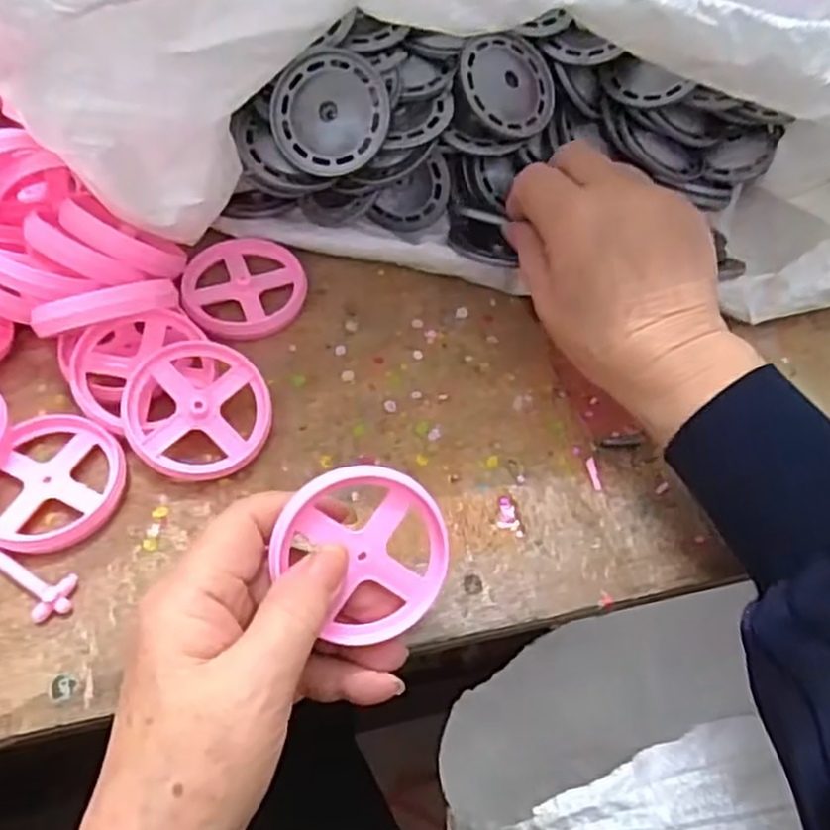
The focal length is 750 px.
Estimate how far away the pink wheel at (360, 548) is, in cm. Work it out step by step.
Edge pixels: (267, 555), (449, 555)
Physical span ≈ 6.6 cm
Span in the image = 449 - 267 = 182 px
Distance from the camera = focal length · physical span / span in the image = 750 · 6.6 / 182 = 27.2 cm
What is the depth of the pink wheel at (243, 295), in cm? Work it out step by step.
Edge pixels: (179, 289), (308, 289)
Physical span ≈ 6.9 cm
Span in the image = 308 - 179 = 129 px
Distance from the camera = focal length · physical span / span in the image = 750 · 6.9 / 129 = 40.1 cm
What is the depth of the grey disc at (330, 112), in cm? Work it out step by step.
Edge pixels: (330, 47), (330, 177)
Physical span ≈ 6.3 cm
Span in the image = 177 - 47 = 130 px
Distance from the camera = focal length · physical span / span in the image = 750 · 6.3 / 130 = 36.3 cm
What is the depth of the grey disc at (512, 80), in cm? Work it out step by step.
Edge pixels: (506, 34), (506, 138)
Physical span ≈ 5.5 cm
Span in the image = 138 - 34 = 104 px
Distance from the camera = focal length · physical span / span in the image = 750 · 5.5 / 104 = 39.7 cm
